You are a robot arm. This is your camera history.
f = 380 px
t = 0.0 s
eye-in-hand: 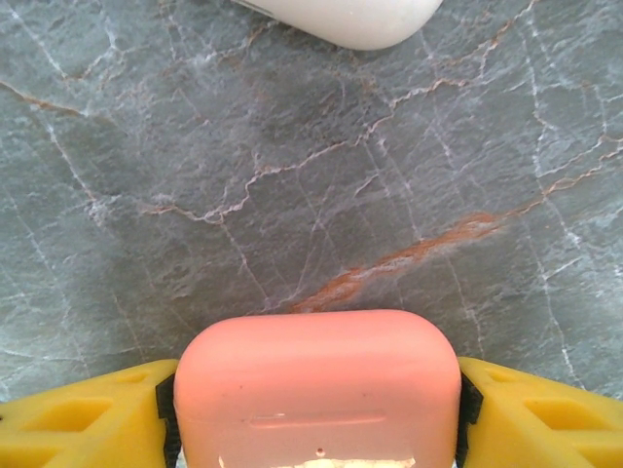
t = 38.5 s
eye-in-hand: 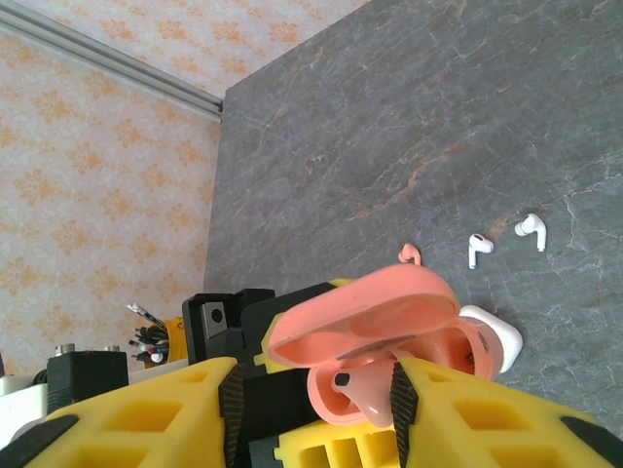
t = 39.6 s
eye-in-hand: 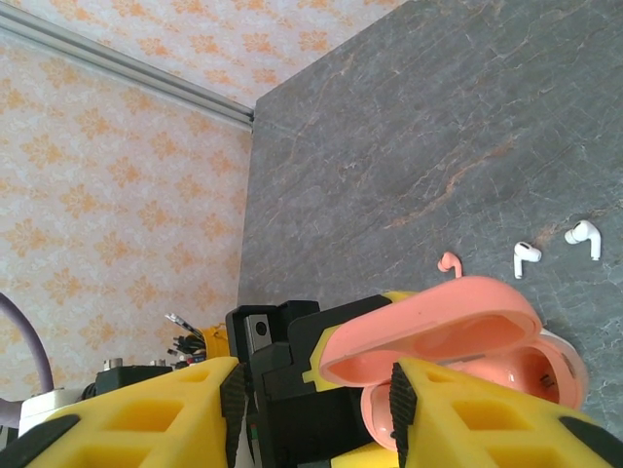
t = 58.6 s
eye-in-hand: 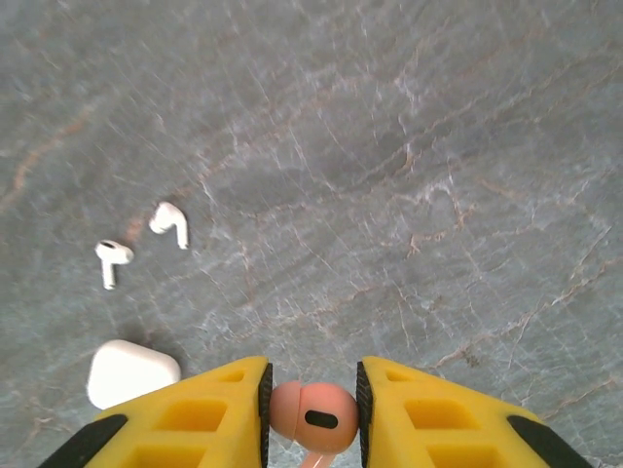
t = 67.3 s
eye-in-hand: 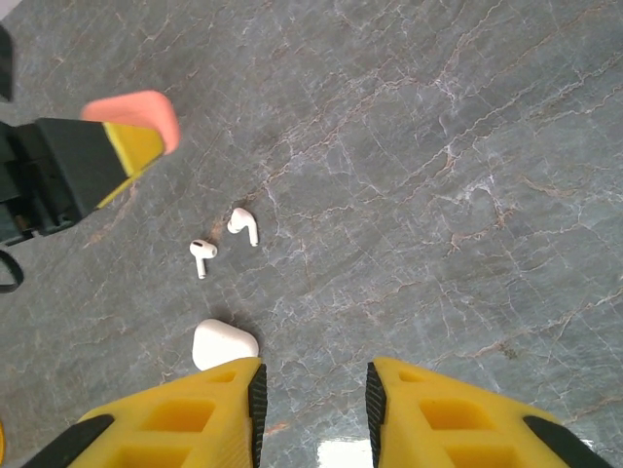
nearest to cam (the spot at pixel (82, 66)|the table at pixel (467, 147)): table at pixel (467, 147)
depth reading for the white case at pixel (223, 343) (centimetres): 30
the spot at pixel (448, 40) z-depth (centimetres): 24
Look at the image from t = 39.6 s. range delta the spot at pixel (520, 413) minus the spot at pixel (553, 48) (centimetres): -30
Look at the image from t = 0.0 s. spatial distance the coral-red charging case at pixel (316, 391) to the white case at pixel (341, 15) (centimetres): 7
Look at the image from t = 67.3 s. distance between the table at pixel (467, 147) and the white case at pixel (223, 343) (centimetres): 23
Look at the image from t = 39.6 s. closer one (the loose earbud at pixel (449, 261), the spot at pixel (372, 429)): spot at pixel (372, 429)
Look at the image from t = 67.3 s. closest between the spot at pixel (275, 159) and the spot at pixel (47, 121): spot at pixel (47, 121)
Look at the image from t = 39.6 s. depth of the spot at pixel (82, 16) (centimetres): 60
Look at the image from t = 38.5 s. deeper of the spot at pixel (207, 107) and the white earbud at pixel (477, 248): spot at pixel (207, 107)
